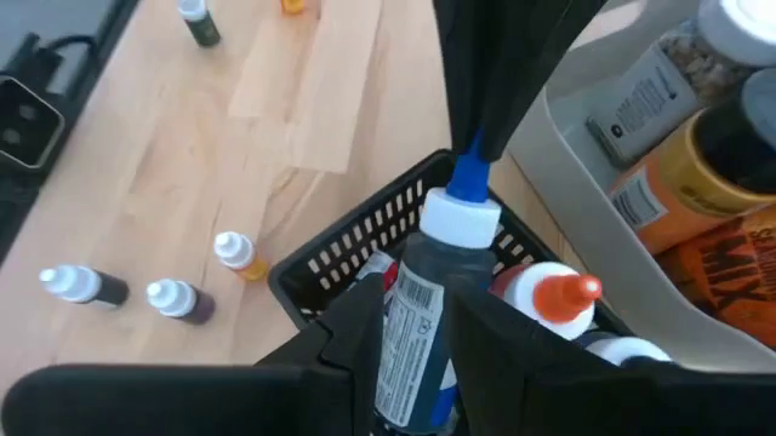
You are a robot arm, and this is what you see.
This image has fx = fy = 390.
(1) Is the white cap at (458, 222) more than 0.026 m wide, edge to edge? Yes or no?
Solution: No
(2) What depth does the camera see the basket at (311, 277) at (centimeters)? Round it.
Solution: 19
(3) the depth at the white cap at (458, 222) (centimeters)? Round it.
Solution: 13
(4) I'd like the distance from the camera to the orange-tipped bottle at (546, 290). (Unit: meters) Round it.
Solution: 0.13
